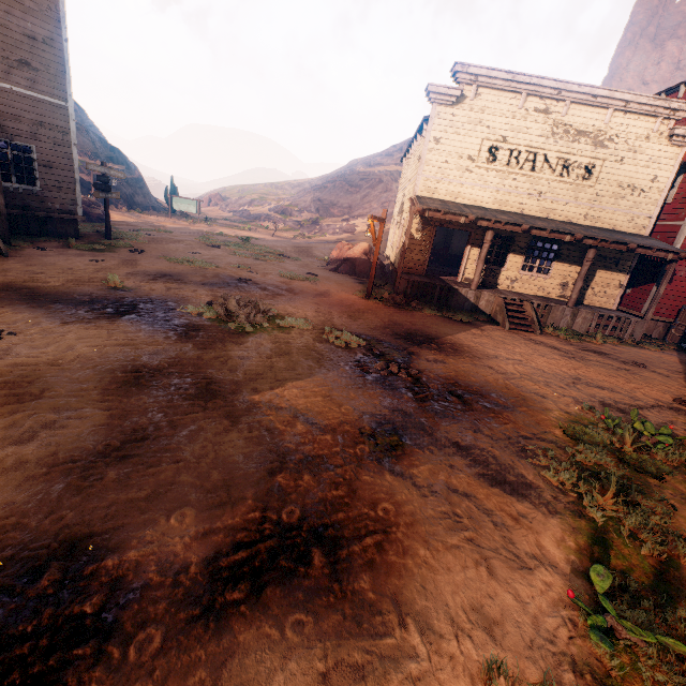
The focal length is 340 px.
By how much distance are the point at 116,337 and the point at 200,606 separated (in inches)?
208

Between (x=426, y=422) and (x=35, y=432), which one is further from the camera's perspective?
(x=426, y=422)

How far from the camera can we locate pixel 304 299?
11.8 m

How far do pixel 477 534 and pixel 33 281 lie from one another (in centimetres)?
1101

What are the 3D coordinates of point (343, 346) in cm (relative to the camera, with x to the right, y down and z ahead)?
(1, 9, 804)

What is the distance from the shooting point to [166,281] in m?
10.8

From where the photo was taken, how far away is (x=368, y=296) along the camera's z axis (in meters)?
13.7

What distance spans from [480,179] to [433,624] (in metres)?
15.5

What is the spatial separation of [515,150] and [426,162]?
354 centimetres

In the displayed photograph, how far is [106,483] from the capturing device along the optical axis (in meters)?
3.33

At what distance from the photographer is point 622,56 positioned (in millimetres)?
74625

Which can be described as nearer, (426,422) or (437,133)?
(426,422)

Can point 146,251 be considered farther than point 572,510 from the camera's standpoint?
Yes

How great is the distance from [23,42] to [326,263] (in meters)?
15.2

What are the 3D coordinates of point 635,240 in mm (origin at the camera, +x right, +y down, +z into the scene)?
(11070, -3880, 13000)

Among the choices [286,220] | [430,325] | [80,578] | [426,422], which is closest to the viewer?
[80,578]

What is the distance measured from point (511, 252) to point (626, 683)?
49.9 ft

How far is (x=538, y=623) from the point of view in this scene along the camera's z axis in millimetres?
2773

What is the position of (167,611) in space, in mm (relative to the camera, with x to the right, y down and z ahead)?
(-1234, 1891, 2416)

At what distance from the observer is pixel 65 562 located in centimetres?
261

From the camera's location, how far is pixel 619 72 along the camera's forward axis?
245ft

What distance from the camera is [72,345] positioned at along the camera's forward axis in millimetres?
5691

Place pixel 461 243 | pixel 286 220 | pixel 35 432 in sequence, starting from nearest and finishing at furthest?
pixel 35 432 → pixel 461 243 → pixel 286 220
